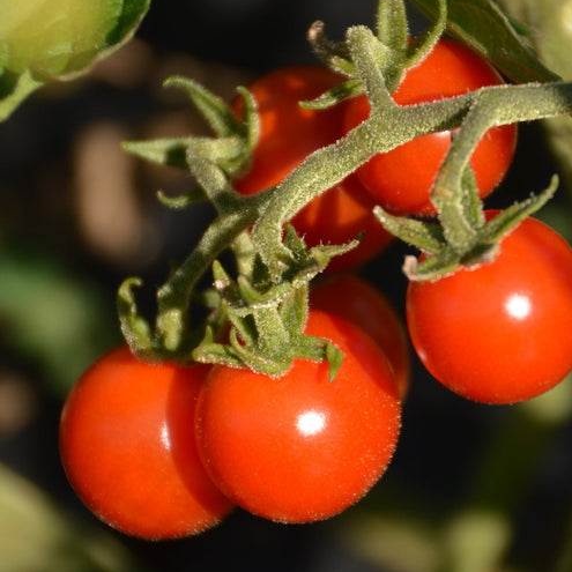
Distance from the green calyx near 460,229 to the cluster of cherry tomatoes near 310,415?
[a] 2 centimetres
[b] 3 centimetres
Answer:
[b]
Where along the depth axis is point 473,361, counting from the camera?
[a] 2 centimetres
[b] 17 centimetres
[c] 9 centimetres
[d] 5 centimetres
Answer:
[b]
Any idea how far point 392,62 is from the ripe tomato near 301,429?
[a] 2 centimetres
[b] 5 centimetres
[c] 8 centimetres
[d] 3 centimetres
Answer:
[b]
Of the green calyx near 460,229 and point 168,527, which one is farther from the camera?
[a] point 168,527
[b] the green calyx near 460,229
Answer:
[a]
